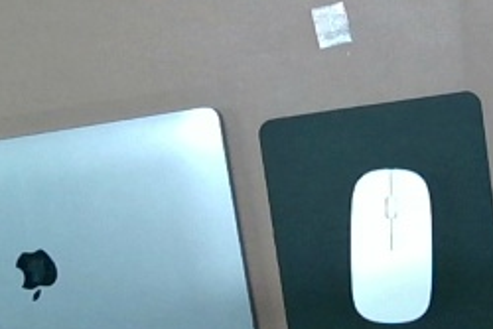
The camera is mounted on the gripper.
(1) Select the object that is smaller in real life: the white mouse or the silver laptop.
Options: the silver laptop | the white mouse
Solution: the white mouse
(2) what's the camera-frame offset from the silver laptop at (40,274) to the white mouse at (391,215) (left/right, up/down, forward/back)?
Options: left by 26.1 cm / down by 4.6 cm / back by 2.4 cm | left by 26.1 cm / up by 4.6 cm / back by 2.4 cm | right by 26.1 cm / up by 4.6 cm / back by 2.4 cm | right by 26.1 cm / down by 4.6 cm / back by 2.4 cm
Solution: right by 26.1 cm / up by 4.6 cm / back by 2.4 cm
